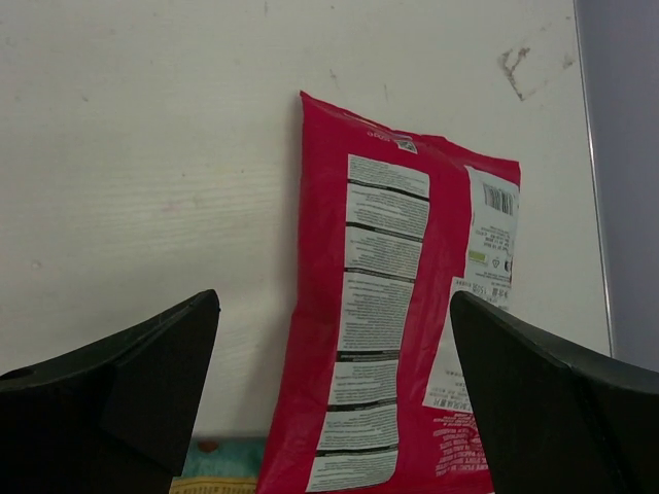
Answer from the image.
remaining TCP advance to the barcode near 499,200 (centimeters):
14.3
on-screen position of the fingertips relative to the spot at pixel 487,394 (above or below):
above
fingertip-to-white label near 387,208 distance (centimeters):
11.5
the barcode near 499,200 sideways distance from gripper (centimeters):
12.3 right
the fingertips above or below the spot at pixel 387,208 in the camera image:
below
